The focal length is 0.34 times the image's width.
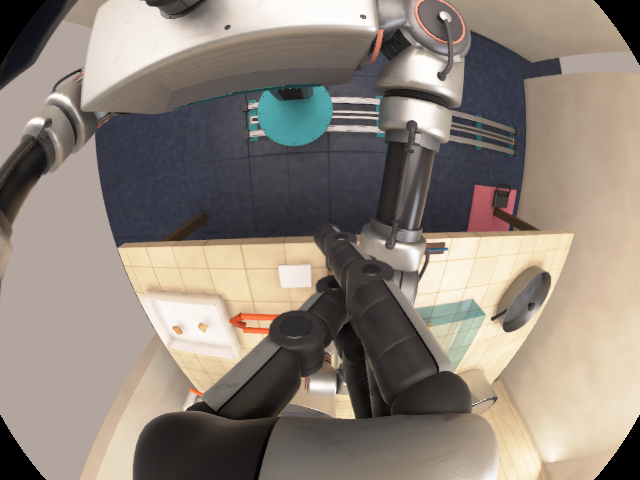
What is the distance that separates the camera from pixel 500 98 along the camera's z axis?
3.791 feet

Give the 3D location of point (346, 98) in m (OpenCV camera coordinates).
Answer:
(0.174, -0.927, 1.227)

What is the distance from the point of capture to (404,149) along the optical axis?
0.713 feet

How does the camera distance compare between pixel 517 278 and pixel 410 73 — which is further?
pixel 517 278

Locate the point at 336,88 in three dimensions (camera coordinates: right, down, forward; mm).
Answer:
(111, -1018, 1231)

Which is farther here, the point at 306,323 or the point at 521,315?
the point at 521,315

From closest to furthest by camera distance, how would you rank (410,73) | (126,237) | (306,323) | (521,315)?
(306,323) → (410,73) → (521,315) → (126,237)

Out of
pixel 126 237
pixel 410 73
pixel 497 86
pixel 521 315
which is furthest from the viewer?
pixel 126 237

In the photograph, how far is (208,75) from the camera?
0.184 meters

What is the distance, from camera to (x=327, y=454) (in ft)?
0.067

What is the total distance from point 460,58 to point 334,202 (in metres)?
1.405

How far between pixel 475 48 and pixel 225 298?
251.4cm

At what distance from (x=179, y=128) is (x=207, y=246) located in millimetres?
1218

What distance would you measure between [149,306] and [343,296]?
3.870 ft

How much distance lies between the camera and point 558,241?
767 millimetres

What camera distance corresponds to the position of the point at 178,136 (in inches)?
51.75

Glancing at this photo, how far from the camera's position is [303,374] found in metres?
0.077

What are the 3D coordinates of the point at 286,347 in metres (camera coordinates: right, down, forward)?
(-0.012, 0.038, 0.071)

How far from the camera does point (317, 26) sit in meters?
0.118

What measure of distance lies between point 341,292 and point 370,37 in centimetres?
20.5

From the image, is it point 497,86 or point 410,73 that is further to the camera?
point 497,86

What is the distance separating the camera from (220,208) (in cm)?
156.1

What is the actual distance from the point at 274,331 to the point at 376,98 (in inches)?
62.47
